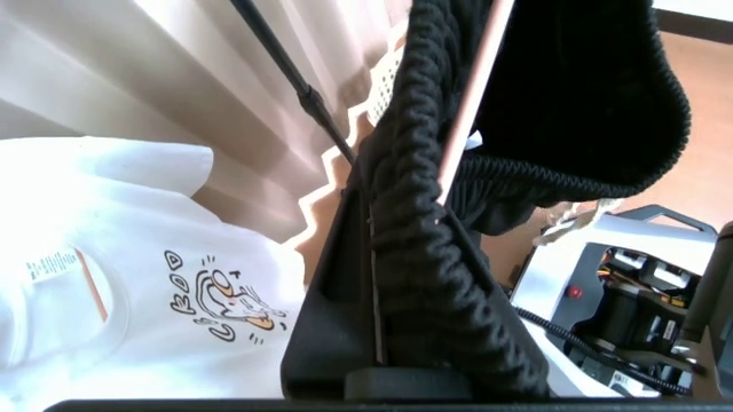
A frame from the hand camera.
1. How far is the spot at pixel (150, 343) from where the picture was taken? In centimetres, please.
38 centimetres.
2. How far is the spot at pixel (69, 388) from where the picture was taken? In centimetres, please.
28 centimetres.
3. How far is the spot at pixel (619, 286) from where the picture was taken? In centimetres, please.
92 centimetres.
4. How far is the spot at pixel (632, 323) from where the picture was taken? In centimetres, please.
87 centimetres.
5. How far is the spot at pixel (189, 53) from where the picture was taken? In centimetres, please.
61 centimetres.
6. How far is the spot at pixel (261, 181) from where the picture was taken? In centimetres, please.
107 centimetres.
